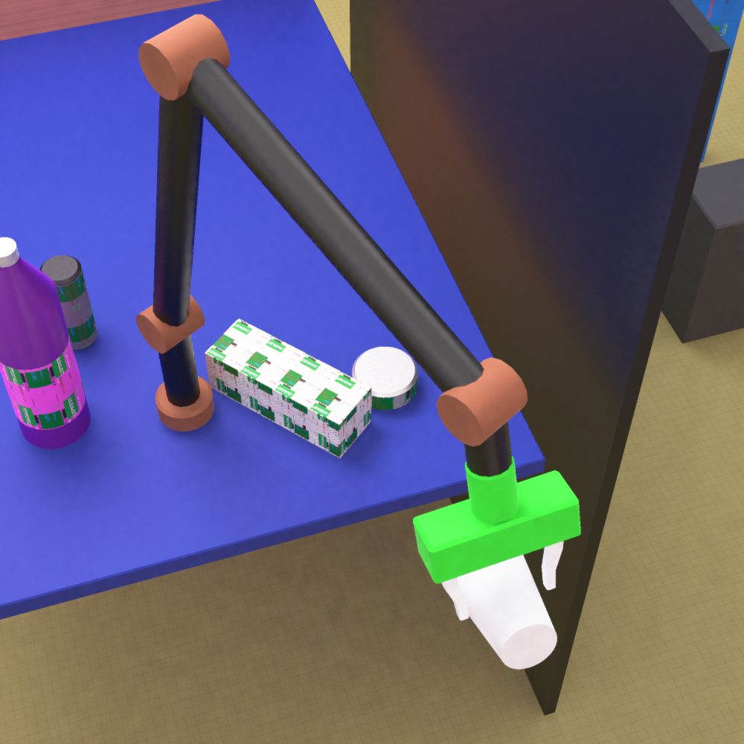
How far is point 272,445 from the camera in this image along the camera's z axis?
63.13 inches

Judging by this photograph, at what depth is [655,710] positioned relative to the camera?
2210 mm

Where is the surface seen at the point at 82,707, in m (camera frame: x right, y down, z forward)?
(-0.502, 0.582, 2.210)

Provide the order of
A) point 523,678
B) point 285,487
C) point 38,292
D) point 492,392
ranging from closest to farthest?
point 492,392
point 38,292
point 285,487
point 523,678

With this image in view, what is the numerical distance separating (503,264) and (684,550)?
861mm

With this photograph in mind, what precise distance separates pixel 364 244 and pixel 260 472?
538mm

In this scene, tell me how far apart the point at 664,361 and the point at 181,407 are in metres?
1.412

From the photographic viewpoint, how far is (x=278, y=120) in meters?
2.005

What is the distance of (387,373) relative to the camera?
5.359ft

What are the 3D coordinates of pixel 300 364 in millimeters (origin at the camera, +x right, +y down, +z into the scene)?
(-89, -9, 1596)

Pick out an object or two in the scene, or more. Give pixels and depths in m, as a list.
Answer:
- cup [510,612]: 1.237 m
- box [289,387]: 1.573 m

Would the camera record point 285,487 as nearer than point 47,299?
No

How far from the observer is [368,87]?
2336 mm

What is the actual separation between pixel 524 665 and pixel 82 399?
659mm

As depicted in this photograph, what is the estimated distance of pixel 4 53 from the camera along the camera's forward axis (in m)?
2.114

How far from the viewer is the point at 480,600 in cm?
126.5

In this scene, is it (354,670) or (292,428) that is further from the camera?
(354,670)

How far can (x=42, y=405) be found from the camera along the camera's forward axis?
1531 mm
